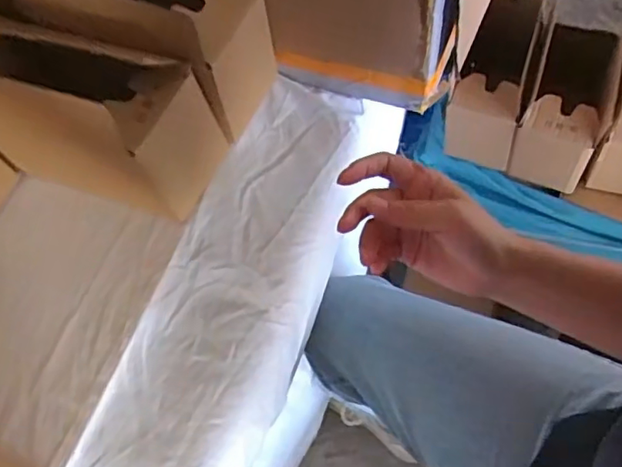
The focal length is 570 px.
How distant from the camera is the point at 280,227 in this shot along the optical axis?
551 millimetres

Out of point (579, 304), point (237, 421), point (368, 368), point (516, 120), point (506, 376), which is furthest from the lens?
point (516, 120)

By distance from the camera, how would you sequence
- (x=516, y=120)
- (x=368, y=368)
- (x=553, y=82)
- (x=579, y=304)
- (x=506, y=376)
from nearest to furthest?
(x=579, y=304), (x=506, y=376), (x=368, y=368), (x=516, y=120), (x=553, y=82)

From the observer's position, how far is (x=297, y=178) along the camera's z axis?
0.576 m

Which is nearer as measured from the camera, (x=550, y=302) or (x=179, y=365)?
(x=550, y=302)

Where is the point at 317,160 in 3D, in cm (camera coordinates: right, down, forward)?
(0.8, -7.3, 58.9)

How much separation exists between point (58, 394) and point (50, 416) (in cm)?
1.8

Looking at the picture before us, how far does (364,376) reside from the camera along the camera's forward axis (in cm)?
65.2

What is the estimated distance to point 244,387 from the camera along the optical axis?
495mm

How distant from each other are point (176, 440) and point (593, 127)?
0.582 meters

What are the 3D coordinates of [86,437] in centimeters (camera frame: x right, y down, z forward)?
(-17.9, 16.4, 46.7)

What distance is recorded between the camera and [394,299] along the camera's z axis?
64.8 centimetres

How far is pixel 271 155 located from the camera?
1.922 feet

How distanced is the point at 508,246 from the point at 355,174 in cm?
11.8

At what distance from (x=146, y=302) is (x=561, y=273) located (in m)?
0.348

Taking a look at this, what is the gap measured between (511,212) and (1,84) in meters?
0.658

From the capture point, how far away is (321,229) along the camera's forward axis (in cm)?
56.5

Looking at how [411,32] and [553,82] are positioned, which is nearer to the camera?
[411,32]

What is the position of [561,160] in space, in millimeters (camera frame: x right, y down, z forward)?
(329, -96, 735)

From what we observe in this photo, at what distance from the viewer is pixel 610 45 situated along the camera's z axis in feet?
2.453

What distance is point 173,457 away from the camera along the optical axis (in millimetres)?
461

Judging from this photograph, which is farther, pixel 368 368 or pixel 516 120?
pixel 516 120

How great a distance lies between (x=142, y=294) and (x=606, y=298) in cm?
38.4
